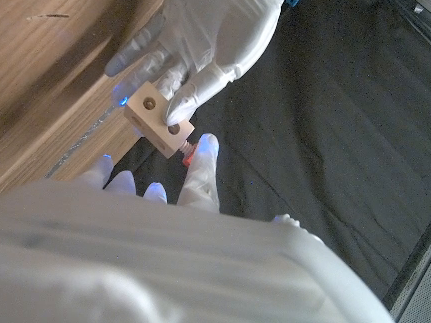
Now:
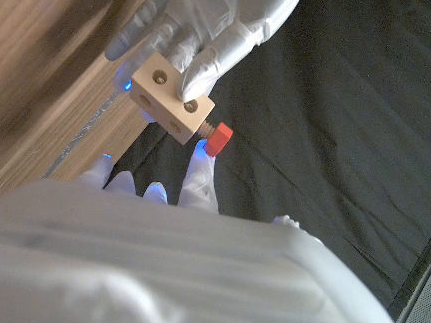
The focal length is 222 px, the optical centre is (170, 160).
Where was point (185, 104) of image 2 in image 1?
[169, 127]
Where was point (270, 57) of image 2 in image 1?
[263, 74]
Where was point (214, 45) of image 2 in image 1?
[194, 81]
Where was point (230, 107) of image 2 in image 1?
[222, 119]
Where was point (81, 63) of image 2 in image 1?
[82, 81]
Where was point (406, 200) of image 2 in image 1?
[388, 217]
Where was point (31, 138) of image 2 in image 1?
[32, 146]
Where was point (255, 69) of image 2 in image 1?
[249, 85]
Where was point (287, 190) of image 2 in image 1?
[275, 202]
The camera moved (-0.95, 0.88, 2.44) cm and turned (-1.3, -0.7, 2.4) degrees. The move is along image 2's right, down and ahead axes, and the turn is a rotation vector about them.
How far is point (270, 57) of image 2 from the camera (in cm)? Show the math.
In image 1: (263, 74)
Lens distortion: small, but non-square pixels can throw off triangulation
Depth ≈ 68.6 cm
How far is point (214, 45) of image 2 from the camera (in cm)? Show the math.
In image 1: (194, 81)
Lens distortion: small, but non-square pixels can throw off triangulation
Depth ≈ 16.6 cm
